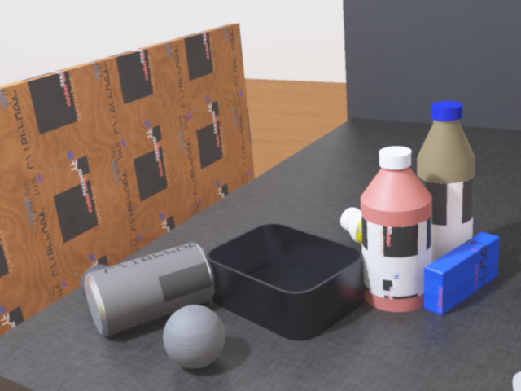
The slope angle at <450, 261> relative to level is 1 deg.
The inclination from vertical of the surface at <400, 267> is 0 deg.
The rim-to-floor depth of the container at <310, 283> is 5.0cm.
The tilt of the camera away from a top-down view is 68 deg.
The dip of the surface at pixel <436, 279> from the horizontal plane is 90 deg.
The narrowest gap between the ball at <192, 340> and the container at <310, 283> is 5.0cm.
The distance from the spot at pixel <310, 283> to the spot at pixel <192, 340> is 19.2cm.
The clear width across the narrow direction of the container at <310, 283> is 10.7cm.
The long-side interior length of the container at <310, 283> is 14.2cm.
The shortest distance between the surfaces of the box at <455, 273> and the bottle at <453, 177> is 0.7cm.
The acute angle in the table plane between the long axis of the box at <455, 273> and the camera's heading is 51 deg.
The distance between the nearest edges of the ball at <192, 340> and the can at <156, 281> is 4.3cm.
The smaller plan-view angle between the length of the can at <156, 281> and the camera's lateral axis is 28 deg.
